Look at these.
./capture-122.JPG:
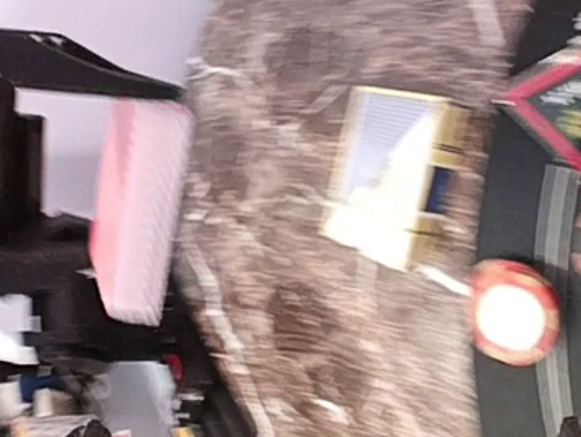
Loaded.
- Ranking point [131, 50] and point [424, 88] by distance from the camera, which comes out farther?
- point [131, 50]
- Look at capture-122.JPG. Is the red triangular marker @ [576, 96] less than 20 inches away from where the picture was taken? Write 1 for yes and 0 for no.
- 1
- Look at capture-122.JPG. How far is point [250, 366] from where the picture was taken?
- 16.8 inches
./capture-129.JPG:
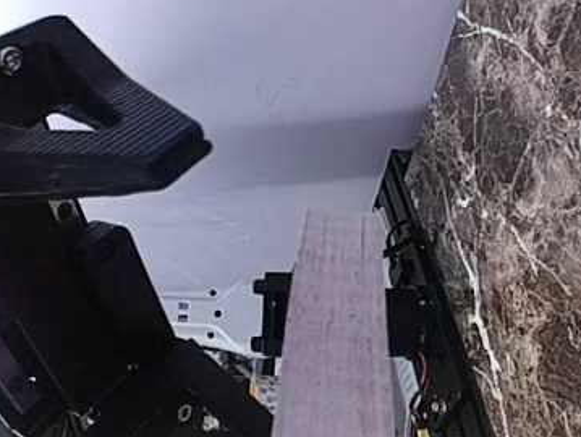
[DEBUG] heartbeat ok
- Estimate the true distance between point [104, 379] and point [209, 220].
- 19.6 inches
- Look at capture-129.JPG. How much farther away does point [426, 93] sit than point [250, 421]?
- 16.3 inches
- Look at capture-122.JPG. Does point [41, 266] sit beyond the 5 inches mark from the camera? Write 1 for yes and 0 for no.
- 1
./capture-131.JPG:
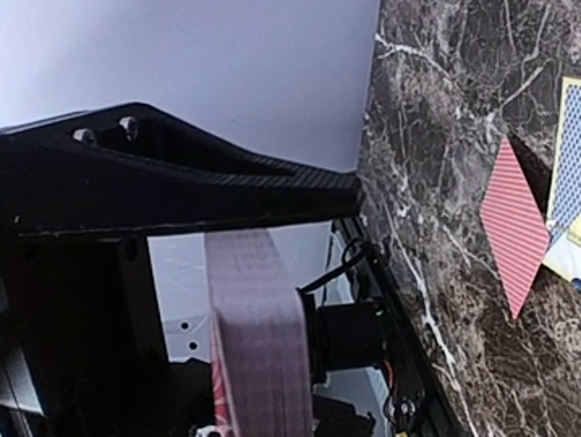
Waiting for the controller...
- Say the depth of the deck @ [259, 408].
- 3.2 inches
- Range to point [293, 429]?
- 3.3 inches
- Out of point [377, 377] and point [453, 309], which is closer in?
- point [453, 309]
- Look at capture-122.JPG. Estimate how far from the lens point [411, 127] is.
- 10.8 inches
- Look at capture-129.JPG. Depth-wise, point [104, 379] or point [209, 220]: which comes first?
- point [104, 379]
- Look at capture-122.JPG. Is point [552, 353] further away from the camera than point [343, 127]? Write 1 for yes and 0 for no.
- 0
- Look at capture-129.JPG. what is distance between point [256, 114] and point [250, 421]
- 17.9 inches
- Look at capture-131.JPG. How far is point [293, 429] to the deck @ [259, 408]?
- 0.3 inches
